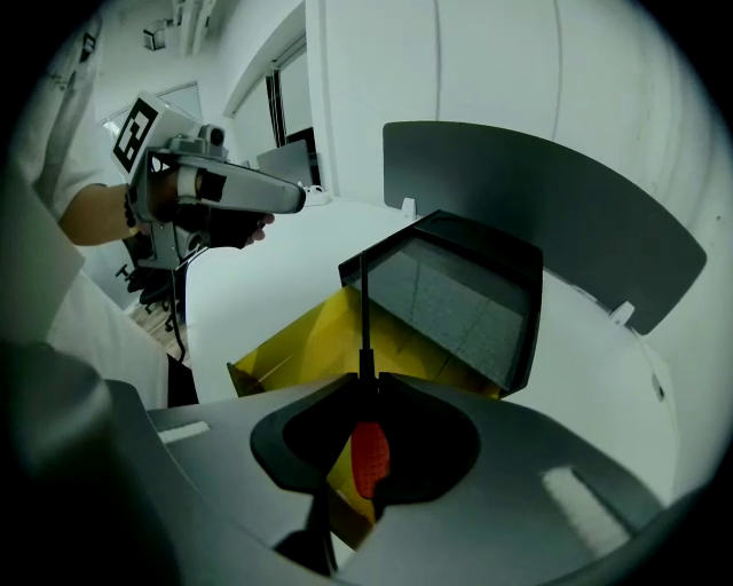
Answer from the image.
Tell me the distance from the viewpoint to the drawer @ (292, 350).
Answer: 19.1 cm.
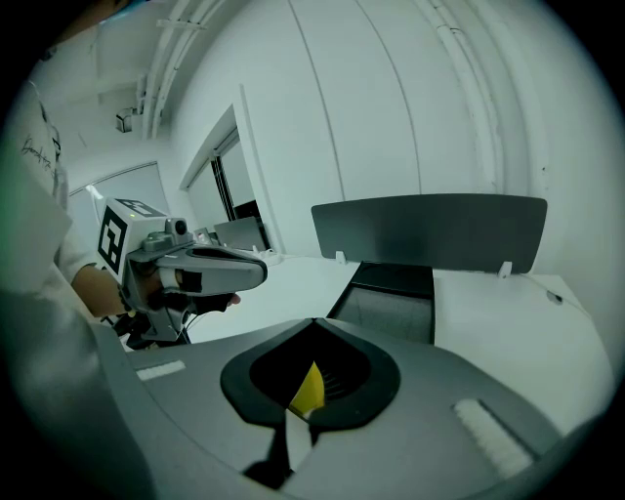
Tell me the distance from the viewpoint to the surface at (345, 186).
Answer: 58.8 cm.
